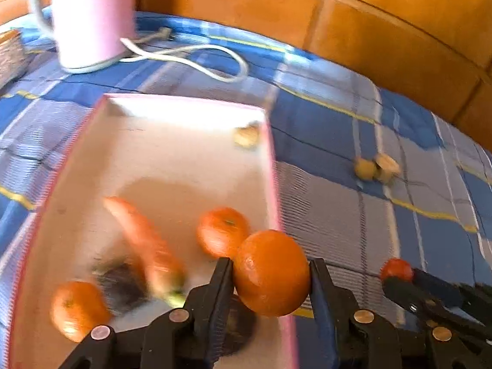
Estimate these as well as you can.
I'm wondering how far the orange seen at (270, 265) is from the carrot seen at (164, 277). Answer: About 0.079 metres.
Estimate how far from the lens the orange seen at (270, 265) is. Answer: About 0.106 metres.
What gripper opening do I need for the orange seen at (270, 265)? Answer: About 0.032 metres.
Give me the range from the camera to the carrot. Answer: About 0.147 metres.
